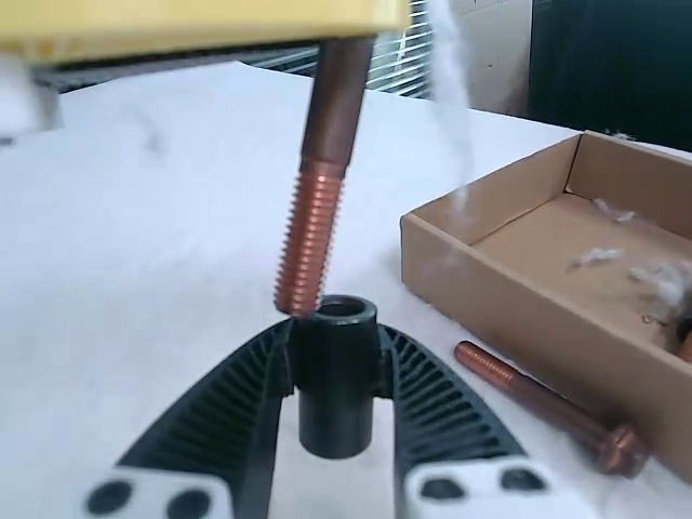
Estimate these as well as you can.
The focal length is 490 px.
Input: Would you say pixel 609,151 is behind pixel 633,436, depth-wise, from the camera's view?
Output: yes
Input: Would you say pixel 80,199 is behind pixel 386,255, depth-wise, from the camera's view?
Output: yes
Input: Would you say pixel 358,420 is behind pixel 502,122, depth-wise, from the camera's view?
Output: no
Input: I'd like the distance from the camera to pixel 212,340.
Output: ~9.8 inches
